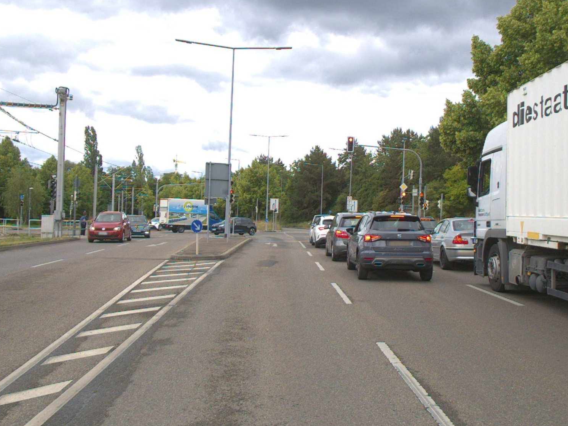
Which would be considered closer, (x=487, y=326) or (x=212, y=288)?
(x=487, y=326)

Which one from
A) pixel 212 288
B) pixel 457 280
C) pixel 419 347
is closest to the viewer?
pixel 419 347

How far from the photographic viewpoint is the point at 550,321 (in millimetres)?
8826

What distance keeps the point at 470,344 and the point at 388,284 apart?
6.13m

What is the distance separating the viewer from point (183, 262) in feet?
63.1

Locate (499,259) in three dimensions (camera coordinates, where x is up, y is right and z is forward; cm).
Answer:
(-89, 431, 1226)

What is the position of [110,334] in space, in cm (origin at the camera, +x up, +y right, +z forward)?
(-143, -213, 761)

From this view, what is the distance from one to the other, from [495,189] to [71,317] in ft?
27.3

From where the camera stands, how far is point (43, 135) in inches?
1355

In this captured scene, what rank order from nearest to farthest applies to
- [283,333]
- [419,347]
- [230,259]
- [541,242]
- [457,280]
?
1. [419,347]
2. [283,333]
3. [541,242]
4. [457,280]
5. [230,259]

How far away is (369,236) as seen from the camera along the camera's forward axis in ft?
45.5

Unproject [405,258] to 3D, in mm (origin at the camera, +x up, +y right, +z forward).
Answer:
(-957, 2693, 13551)

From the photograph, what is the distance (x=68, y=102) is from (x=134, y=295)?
26.6 metres

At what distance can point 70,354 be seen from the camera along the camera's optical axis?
6474 millimetres

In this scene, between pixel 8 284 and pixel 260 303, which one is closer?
pixel 260 303

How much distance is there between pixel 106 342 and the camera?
23.6ft

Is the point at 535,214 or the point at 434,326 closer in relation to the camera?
the point at 434,326

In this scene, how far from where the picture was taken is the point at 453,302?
10631 mm

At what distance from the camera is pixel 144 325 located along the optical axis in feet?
27.5

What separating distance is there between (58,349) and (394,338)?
3.94 meters

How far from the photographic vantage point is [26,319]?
859cm

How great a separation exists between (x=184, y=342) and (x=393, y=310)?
3714mm

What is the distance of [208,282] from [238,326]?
5335 mm
